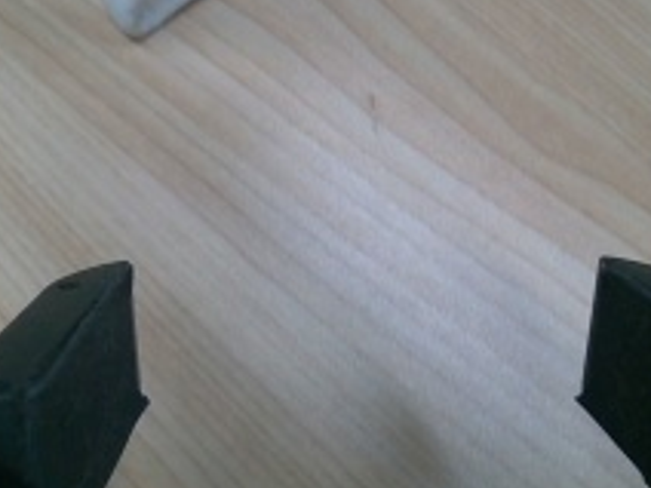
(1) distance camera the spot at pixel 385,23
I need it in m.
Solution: 0.161 m
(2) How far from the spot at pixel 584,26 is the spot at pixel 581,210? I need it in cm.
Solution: 5.3 cm
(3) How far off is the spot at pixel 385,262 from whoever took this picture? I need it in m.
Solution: 0.139 m
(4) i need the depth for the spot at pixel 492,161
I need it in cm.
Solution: 15.3 cm
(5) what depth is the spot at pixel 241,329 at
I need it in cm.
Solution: 12.9 cm
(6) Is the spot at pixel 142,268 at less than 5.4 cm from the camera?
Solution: nope
